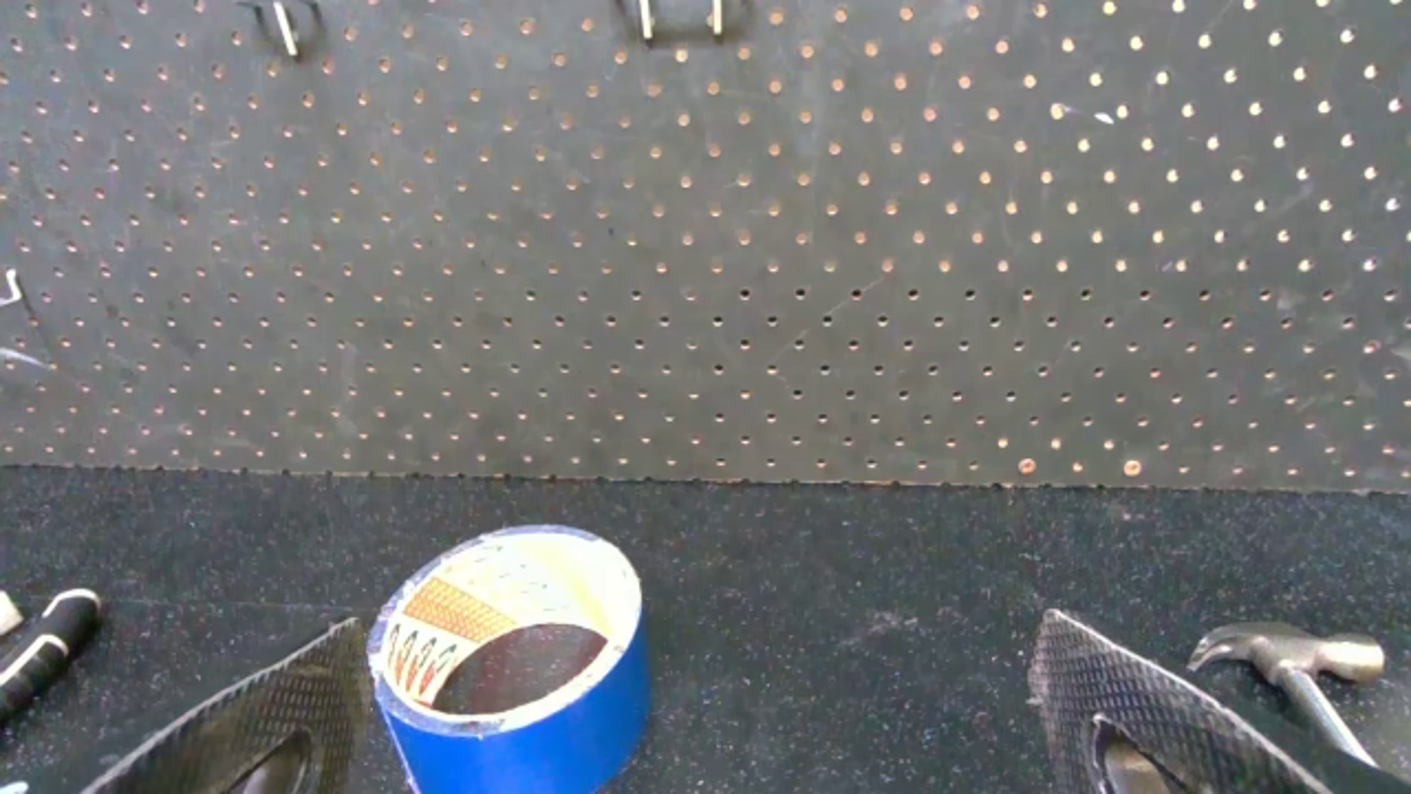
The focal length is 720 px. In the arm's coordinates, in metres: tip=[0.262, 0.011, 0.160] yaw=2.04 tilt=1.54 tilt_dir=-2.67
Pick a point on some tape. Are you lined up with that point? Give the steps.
Tape: pixel (512, 653)
Spot straight below the gripper: below the image
Gap right in the image ≈ -0.084 m
Gap up in the image ≈ 0.129 m
Image right, in the arm's axes = (cos(yaw), sin(yaw)) = (cos(2.04), sin(2.04)) = (-0.452, 0.892)
Image up, in the arm's axes = (-sin(yaw), cos(yaw)) = (-0.892, -0.452)
Move = gap right × image right + gap up × image up = -0.084 × (-0.452, 0.892) + 0.129 × (-0.892, -0.452) = (-0.077, -0.133) m
New position = tip + move = (0.262, 0.011) + (-0.077, -0.133) = (0.185, -0.122) m
Length of the move = √((-0.077)² + (-0.133)²) = 0.154 m
Lined up (within 0.02 m)? 0.154 ≥ 0.02, so no
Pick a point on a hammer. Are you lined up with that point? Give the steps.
Hammer: pixel (1290, 653)
Spot straight below the gripper: below the image
Gap right in the image ≈ 0.208 m
Gap up in the image ≈ 0.114 m
Image right, in the arm's axes = (cos(yaw), sin(yaw)) = (cos(2.04), sin(2.04)) = (-0.452, 0.892)
Image up, in the arm's axes = (-sin(yaw), cos(yaw)) = (-0.892, -0.452)
Move = gap right × image right + gap up × image up = 0.208 × (-0.452, 0.892) + 0.114 × (-0.892, -0.452) = (-0.196, 0.134) m
New position = tip + move = (0.262, 0.011) + (-0.196, 0.134) = (0.066, 0.145) m
Length of the move = √((-0.196)² + 0.134²) = 0.237 m
Lined up (within 0.02 m)? 0.237 ≥ 0.02, so no
